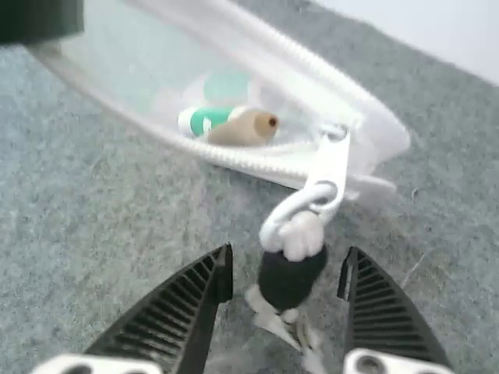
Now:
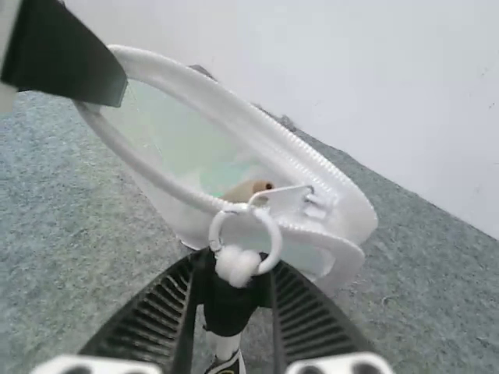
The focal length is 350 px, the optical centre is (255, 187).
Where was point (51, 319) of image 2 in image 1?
[92, 251]
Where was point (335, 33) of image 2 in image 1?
out of view
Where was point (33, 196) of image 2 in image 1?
[45, 131]
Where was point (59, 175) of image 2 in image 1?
[64, 104]
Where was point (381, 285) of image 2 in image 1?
[411, 176]
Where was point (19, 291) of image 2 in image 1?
[57, 228]
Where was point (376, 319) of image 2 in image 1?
[406, 212]
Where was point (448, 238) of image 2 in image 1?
[488, 114]
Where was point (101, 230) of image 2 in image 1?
[119, 157]
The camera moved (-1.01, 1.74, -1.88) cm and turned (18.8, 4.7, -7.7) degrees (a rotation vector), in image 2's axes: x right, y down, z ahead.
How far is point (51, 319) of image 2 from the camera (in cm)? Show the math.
Same point in image 1: (92, 251)
Lens distortion: small
Without the rotation = (92, 251) rotated by (-18.8, -4.7, 7.7) degrees = (17, 358)
Disparity in y = 358 - 319 = 39 px
Pixels from centre = 358 - 187 = 171 px
Depth = (focal length × move down - pixels from centre × move ahead) / disparity = (350 × 1.74 - 171 × (-1.88)) / 39 = (609 - (-321.48)) / 39 = 930.48 / 39 = 23.9 cm
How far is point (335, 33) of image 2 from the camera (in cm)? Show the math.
Same point in image 1: out of view, so can't triangulate
Depth ≈ 44.9 cm
